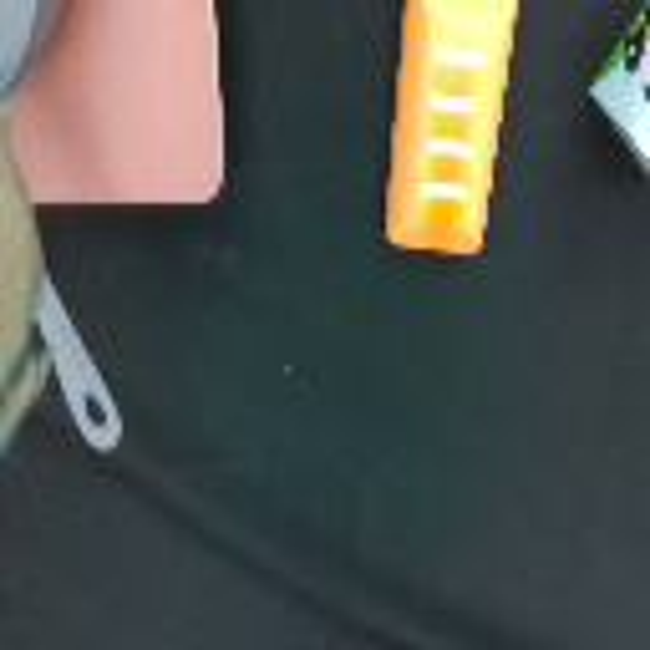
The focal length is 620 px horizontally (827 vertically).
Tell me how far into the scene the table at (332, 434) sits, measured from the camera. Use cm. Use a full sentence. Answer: Seen from the camera, the table at (332, 434) lies at a depth of 36.2 cm.
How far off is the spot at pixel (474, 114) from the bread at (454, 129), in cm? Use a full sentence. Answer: The spot at pixel (474, 114) lies at a distance from the bread at (454, 129) of about 1.0 cm.
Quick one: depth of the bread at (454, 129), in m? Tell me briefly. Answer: The bread at (454, 129) is at a depth of 0.286 m.
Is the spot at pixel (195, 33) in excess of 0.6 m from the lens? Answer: nope
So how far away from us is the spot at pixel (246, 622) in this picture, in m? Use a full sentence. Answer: From where the picture was taken, the spot at pixel (246, 622) is about 0.402 m away.
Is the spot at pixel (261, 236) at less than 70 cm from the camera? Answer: yep
